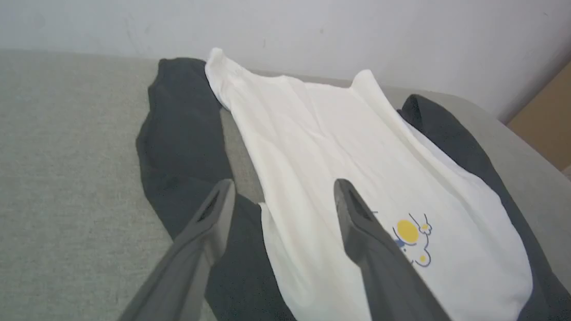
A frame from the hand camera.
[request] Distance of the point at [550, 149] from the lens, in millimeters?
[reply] 828
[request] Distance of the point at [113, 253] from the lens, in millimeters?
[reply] 178
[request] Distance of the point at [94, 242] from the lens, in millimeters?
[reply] 179
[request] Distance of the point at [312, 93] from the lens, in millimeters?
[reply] 385
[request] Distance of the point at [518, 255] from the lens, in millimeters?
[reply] 250
